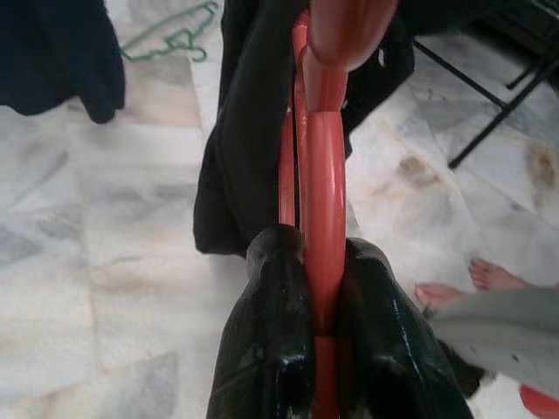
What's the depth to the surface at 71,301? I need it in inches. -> About 27.1 inches from the camera.
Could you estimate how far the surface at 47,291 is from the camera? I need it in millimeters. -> Roughly 690 millimeters from the viewpoint.
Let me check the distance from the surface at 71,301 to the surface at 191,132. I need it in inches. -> They're about 18.3 inches apart.
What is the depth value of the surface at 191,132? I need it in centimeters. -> 89.0 centimeters from the camera.
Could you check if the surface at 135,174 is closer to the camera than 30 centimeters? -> No.
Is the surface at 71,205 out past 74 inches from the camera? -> No.
